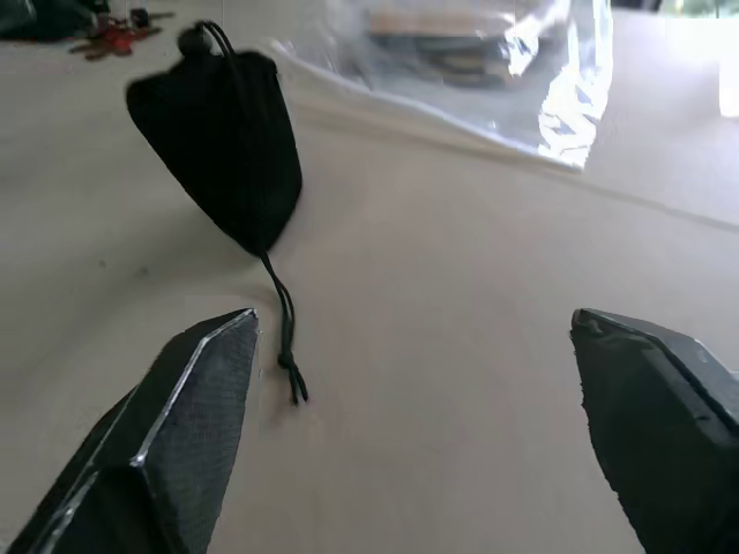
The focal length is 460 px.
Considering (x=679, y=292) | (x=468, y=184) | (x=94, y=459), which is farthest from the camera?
(x=468, y=184)

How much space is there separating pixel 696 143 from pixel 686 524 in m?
0.311

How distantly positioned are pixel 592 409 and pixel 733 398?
0.030 m

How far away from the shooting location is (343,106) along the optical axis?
0.355m

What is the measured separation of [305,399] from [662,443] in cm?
13.5

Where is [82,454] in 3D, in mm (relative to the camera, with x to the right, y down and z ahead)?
(-37, 24, 60)

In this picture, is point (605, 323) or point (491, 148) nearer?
point (605, 323)

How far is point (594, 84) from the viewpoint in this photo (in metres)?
0.347

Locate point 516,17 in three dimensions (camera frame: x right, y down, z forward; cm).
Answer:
(12.9, -21.8, 37.8)

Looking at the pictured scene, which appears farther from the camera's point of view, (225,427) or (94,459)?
(225,427)

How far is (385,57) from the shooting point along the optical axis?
37.5cm

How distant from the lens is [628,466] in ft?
0.248

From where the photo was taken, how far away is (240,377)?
90mm

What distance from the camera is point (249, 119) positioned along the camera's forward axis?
0.234 meters

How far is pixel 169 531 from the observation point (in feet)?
0.198

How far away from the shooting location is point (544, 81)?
349mm

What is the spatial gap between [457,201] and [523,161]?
0.199 ft

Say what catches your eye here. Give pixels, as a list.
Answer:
- pouch [225,144]
